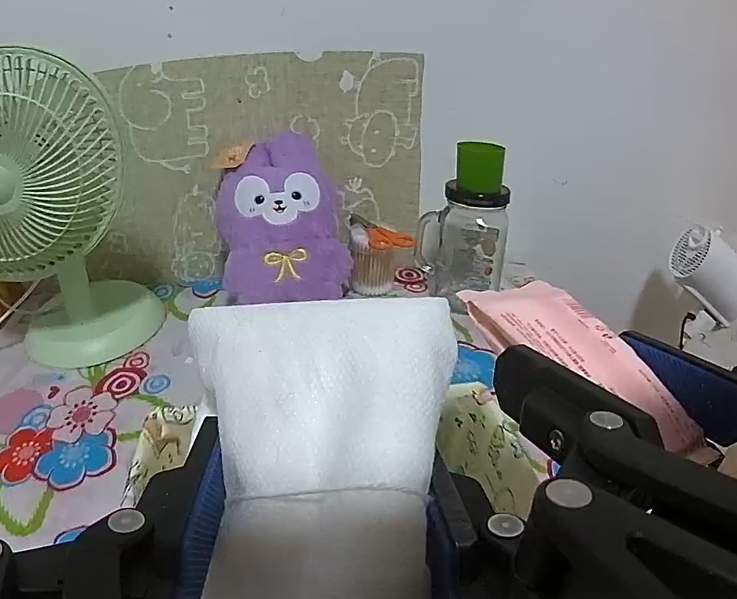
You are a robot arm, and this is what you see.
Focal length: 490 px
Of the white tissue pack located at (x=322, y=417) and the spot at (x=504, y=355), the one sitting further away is the spot at (x=504, y=355).
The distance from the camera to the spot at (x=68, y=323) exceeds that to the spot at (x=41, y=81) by 6.9 in.
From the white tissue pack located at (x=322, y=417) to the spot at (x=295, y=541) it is 1.1 in.
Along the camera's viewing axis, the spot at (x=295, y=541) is 3.4 in out.
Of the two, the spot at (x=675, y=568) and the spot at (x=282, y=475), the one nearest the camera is the spot at (x=675, y=568).
